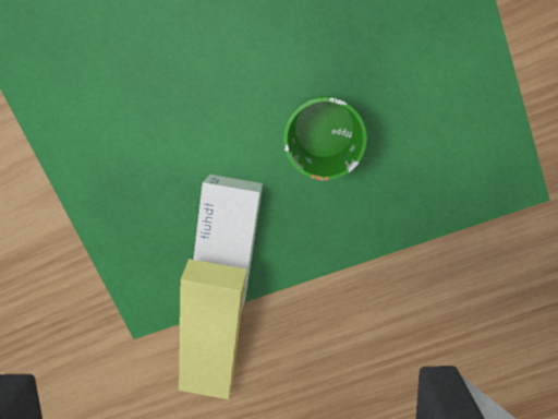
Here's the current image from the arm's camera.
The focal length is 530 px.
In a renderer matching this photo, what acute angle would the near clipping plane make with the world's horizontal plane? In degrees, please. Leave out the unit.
18
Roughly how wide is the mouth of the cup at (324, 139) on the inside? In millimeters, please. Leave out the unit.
50
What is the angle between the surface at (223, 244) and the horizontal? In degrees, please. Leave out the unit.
0
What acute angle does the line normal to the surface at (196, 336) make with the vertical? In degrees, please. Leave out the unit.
19
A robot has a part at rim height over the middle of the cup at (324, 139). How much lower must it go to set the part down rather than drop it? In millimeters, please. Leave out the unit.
49
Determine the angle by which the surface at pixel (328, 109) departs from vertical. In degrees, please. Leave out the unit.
90
